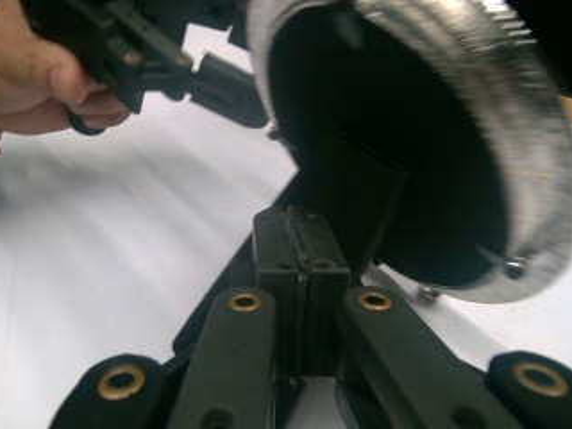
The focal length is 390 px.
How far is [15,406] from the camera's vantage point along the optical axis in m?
0.16

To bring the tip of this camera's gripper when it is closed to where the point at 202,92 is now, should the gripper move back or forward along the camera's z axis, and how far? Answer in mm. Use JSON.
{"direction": "forward", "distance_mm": 65}

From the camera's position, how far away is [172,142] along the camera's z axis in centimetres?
31.6

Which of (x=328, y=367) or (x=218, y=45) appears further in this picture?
(x=218, y=45)

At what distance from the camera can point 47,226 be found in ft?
0.79

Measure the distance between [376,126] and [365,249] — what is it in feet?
0.15

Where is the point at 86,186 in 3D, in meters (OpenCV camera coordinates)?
(-0.145, -0.020, 0.271)

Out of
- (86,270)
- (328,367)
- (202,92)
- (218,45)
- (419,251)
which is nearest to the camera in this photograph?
(328,367)

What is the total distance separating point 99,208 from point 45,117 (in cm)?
6.6

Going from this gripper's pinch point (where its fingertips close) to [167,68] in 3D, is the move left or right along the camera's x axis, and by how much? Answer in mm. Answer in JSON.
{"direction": "left", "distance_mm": 51}

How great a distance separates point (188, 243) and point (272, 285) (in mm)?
172

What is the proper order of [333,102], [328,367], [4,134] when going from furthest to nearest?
[4,134] > [333,102] > [328,367]

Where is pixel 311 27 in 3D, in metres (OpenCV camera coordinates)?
(0.008, -0.058, 0.121)

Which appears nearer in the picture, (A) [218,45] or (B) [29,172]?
(B) [29,172]

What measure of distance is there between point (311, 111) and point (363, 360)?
102mm

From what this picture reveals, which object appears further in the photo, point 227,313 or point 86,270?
point 86,270

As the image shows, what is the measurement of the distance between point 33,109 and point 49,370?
15.0cm

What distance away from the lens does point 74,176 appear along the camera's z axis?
0.28 m

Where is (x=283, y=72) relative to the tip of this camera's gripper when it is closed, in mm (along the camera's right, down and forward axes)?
(0, -57, 27)

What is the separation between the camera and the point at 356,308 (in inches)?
2.74

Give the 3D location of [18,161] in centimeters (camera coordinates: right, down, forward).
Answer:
(-20.9, -4.1, 28.6)

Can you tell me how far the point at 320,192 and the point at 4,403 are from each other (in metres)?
0.17

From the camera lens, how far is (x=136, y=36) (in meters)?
0.16

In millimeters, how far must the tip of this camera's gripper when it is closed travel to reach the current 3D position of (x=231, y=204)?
158

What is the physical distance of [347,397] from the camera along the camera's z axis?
0.234ft

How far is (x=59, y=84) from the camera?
174 mm

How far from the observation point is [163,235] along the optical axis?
242mm
